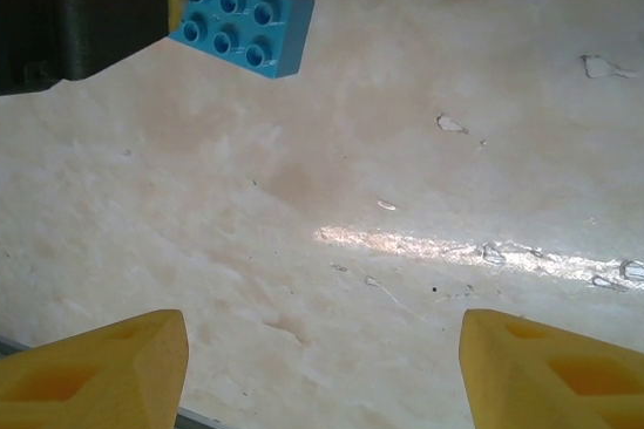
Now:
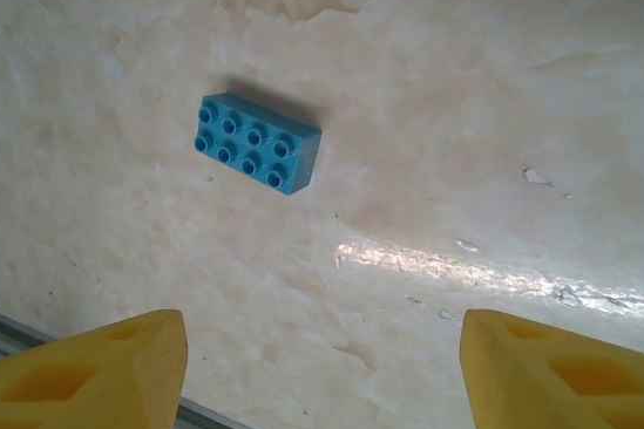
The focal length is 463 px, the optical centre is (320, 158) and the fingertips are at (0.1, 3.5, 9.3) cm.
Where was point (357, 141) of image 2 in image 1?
[267, 99]
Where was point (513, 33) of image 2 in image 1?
out of view
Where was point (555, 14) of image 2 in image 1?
out of view
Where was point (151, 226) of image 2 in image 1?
[77, 208]
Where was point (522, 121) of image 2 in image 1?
[432, 62]
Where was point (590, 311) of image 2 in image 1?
[515, 266]
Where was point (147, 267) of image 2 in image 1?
[77, 252]
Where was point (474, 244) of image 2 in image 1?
[393, 202]
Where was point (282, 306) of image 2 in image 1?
[211, 283]
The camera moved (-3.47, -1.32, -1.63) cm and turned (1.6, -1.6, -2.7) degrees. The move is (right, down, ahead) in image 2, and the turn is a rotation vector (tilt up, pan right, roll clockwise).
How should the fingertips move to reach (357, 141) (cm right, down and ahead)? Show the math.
Match in image 1: (267, 99)
Lens distortion: small
With the camera's turn undone = (267, 99) rotated by (-1.6, 1.6, 2.7) degrees = (283, 110)
Parallax in x = 283 - 357 = -74 px
Pixels from centre = 283 - 320 = -37 px
Depth = (focal length * move right - pixels from centre * move ahead) / parallax = (463 * (-3.47) - (-37) * (-1.63)) / (-74) = (-1606.61 - 60.31) / (-74) = -1666.92 / (-74) = 22.5 cm
Right of the camera = (x - centre x) * depth / focal length = (357 - 320) * 22.5 / 463 = 1.8 cm
Down from the camera = (y - centre y) * depth / focal length = (141 - 158) * 22.5 / 463 = -0.8 cm
From the fingertips = (right, down, depth) - fingertips = (1.8, -0.8, 22.5) - (0.1, 3.5, 9.3) = (1.7, -4.3, 13.2) cm
Would the fingertips close on that exact spot? no
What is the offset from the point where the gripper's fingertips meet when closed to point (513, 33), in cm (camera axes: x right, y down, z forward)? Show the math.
Match in image 1: out of view, so can't triangulate
Depth by eye: about 18.2 cm
Right of the camera = (x - centre x) * depth / focal length = (513 - 320) * 18.2 / 463 = 7.6 cm
Down from the camera = (y - centre y) * depth / focal length = (33 - 158) * 18.2 / 463 = -4.9 cm
From the fingertips = (right, down, depth) - fingertips = (7.6, -4.9, 18.2) - (0.1, 3.5, 9.3) = (7.5, -8.4, 8.9) cm
Would the fingertips close on that exact spot? no
